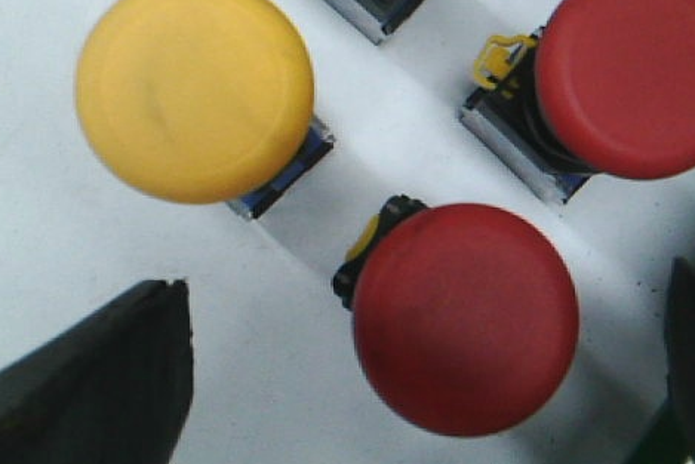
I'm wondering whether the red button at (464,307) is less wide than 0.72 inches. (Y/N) N
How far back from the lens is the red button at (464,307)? 12.0 centimetres
